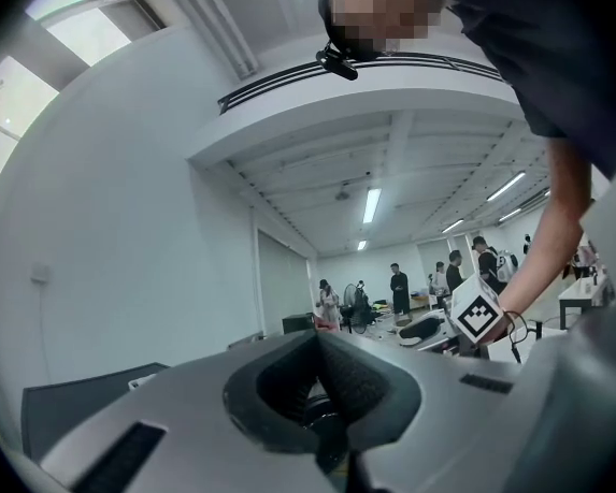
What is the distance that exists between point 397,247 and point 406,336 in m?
5.07

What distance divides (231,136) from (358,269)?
14.874 feet

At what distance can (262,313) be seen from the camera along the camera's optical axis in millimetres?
2019

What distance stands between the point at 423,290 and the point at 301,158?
4953mm

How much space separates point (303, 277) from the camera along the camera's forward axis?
4743 mm

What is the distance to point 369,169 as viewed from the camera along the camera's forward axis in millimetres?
2133

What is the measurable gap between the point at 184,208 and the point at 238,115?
97.0 centimetres

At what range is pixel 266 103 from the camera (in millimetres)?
1121

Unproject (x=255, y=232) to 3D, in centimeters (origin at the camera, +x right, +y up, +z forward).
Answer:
(-77.1, 20.5, 230.9)

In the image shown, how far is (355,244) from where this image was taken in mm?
4692

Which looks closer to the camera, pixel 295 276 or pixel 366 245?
pixel 295 276

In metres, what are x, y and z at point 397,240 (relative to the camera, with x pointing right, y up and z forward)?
(2.940, 0.221, 4.909)

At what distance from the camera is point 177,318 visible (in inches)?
36.81

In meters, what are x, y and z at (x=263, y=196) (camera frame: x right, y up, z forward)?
(-0.710, 0.813, 2.502)

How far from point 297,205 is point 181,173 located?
6.486 feet

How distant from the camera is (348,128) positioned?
149.7 centimetres

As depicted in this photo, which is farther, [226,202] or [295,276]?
[295,276]

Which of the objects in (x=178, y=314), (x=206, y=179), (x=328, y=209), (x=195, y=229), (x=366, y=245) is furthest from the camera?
(x=366, y=245)

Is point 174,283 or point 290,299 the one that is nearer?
point 174,283

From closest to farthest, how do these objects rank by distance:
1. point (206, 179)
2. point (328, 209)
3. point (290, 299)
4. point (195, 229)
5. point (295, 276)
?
point (195, 229), point (206, 179), point (328, 209), point (290, 299), point (295, 276)

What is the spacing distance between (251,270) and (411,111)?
2564 mm

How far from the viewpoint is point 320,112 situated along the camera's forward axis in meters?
1.07

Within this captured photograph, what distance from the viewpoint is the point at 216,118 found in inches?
51.05
